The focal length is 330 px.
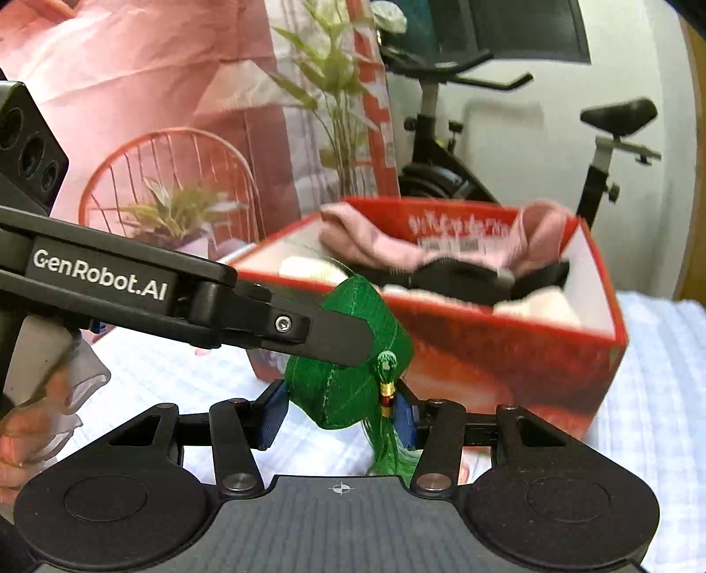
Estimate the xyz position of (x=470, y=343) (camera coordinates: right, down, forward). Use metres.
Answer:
(0.074, 0.019, 0.174)

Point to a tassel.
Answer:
[388, 445]

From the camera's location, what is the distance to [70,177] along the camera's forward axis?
421mm

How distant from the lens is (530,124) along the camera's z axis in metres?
0.899

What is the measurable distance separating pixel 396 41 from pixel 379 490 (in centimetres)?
168.8

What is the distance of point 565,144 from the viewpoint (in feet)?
2.750

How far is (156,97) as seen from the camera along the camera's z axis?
47.7cm

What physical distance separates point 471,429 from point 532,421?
0.018m

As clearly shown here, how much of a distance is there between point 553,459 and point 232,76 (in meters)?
0.796

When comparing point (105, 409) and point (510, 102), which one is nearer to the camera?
point (105, 409)

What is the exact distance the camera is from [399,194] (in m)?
1.132

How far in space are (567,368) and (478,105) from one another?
1.259 m

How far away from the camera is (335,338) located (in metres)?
0.107

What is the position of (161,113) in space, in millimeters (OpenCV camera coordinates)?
(-351, -389, 500)

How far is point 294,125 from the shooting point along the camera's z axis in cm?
71.9

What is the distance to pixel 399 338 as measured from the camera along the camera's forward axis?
0.131 m

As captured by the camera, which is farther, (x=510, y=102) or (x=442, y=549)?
(x=510, y=102)

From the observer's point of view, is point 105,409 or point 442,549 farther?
point 105,409

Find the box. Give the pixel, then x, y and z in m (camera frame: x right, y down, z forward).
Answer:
(508, 353), at (0.093, 0.024, 0.164)

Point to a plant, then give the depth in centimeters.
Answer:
(172,194), 58.2 centimeters
